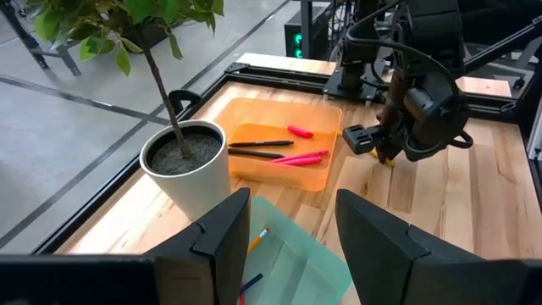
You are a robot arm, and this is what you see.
Operator: Which side would I find the orange pencil @ (257, 241) on relative to my fingers, left or right?
Robot: left
Operator: Homework: in the wrist camera image, how far above or below the gripper axis is the orange pencil @ (257, 241) in centimeters?
Robot: down 22.5
Operator: From the tips of the fingers, how far forward along the approach axis is the orange pencil @ (257, 241) in centimeters? Leave out the unit.
Robot: 27.0
